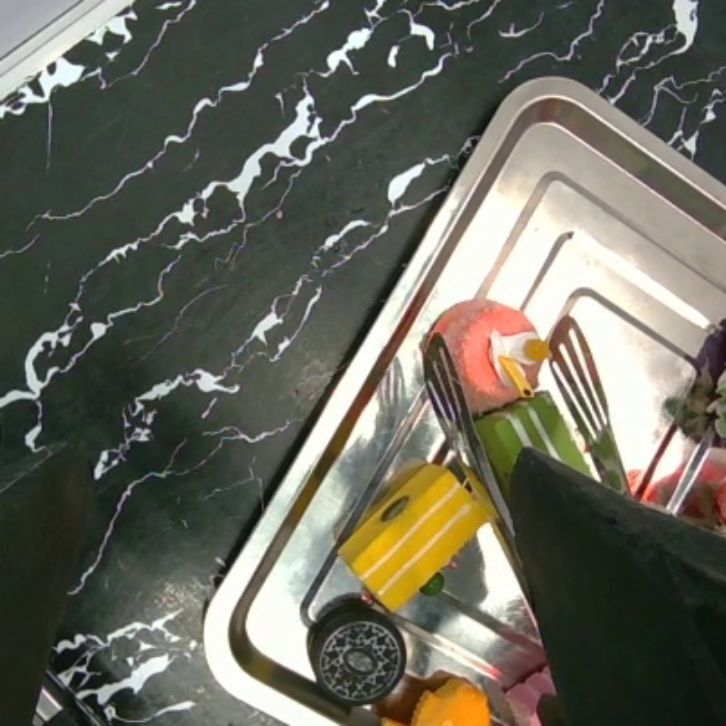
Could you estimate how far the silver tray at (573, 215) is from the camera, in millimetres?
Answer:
369 millimetres
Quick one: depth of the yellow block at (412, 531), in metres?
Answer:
0.324 metres
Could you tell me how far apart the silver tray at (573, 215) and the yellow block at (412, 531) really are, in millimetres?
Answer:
185 millimetres
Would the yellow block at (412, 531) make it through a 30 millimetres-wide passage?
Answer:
No
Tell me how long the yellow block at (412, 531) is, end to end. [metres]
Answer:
0.063 metres
